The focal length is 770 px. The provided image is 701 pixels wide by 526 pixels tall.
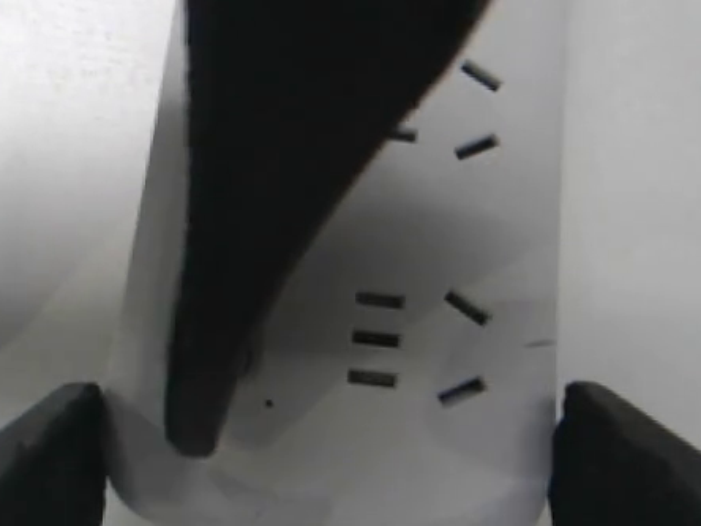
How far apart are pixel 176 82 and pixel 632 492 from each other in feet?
0.32

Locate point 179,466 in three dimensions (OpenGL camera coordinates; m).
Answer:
(-0.026, -0.031, -0.116)

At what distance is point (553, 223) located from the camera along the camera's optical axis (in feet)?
0.44

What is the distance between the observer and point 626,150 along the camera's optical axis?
0.17 metres

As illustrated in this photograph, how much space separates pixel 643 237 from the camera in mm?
168

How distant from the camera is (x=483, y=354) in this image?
0.411 ft

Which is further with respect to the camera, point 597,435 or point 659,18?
point 659,18

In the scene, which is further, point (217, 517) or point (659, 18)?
point (659, 18)

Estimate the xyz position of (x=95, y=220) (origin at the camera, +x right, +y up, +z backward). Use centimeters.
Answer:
(-5.2, 0.9, -15.7)

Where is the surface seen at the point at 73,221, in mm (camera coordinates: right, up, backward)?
(-56, 8, -157)

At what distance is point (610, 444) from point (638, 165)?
0.285ft

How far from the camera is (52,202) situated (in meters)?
0.16

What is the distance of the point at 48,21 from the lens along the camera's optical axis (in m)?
0.17

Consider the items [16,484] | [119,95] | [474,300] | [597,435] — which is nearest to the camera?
[16,484]

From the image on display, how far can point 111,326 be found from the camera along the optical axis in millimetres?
152

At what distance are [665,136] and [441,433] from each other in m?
0.10

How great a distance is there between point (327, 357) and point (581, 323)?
2.50 inches

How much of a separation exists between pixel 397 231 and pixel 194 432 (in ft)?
0.15

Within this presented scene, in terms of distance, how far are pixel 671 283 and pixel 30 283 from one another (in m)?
0.13

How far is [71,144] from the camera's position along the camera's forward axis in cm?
16.1

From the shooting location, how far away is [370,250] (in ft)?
0.42

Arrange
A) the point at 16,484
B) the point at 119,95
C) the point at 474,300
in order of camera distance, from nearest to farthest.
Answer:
1. the point at 16,484
2. the point at 474,300
3. the point at 119,95

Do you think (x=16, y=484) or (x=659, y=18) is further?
(x=659, y=18)
